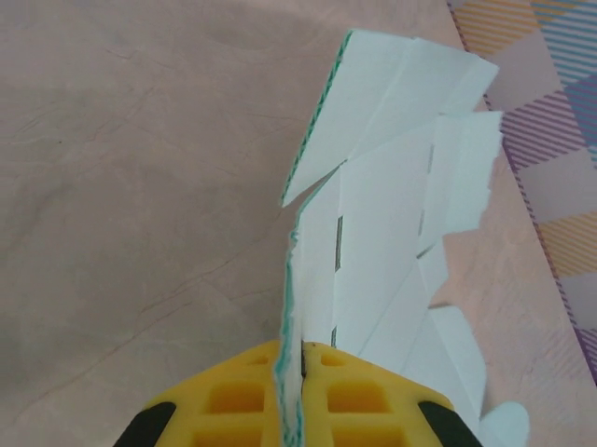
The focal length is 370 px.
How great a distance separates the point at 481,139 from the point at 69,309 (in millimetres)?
282

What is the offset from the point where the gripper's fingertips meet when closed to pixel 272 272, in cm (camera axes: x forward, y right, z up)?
(9.7, -1.1, 1.1)

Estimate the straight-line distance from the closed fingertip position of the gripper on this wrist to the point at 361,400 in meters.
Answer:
0.025

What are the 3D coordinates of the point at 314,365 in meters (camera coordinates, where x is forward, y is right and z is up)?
(0.076, 0.005, -0.029)

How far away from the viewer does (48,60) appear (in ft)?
0.473

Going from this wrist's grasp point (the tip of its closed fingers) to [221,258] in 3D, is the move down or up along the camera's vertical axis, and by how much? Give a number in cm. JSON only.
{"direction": "up", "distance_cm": 1.9}

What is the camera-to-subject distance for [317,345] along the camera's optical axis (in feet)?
0.282

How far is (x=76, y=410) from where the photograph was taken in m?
0.122

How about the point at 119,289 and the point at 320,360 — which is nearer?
the point at 320,360

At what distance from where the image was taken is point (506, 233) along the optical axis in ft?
1.388

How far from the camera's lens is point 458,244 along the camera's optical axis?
335 mm

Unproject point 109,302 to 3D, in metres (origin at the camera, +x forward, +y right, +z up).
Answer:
(0.137, -0.069, -0.029)

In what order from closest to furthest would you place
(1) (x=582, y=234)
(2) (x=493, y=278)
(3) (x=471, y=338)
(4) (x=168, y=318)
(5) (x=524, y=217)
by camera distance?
(4) (x=168, y=318), (3) (x=471, y=338), (2) (x=493, y=278), (5) (x=524, y=217), (1) (x=582, y=234)

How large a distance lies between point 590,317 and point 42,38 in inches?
27.90

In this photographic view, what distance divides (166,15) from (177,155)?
78 mm

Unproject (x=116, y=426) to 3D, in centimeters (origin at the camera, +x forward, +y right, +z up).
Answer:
(12.8, -6.2, -7.2)

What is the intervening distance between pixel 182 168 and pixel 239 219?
0.037 metres

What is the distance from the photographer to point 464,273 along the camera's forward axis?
327mm

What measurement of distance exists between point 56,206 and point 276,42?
0.172 metres

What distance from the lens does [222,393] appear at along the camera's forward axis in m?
0.069

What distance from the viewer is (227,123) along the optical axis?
0.639 ft

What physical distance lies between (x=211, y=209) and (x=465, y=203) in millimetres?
215

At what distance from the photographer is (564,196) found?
52.3 cm

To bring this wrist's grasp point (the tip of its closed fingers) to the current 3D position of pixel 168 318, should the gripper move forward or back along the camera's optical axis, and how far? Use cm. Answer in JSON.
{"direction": "forward", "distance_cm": 5.7}

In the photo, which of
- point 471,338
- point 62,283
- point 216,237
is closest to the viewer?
point 62,283

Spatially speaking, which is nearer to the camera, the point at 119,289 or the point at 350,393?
the point at 350,393

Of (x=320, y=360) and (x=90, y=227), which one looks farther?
(x=90, y=227)
